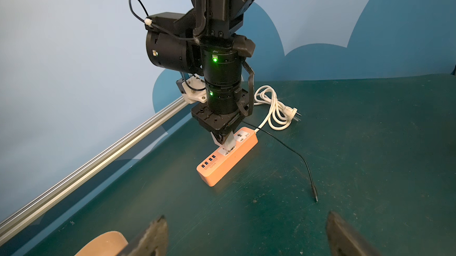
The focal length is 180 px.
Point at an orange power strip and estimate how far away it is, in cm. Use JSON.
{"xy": [216, 165], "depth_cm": 36.1}
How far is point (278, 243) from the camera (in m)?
0.250
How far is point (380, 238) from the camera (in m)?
0.222
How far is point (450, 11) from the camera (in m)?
0.386
